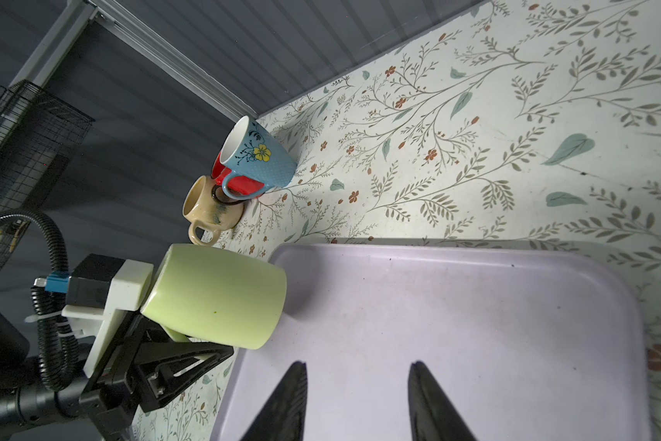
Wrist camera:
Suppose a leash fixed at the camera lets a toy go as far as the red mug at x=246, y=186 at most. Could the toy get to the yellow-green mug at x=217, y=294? yes
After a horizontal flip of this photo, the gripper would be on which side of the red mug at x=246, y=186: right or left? left
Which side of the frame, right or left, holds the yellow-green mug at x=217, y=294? left
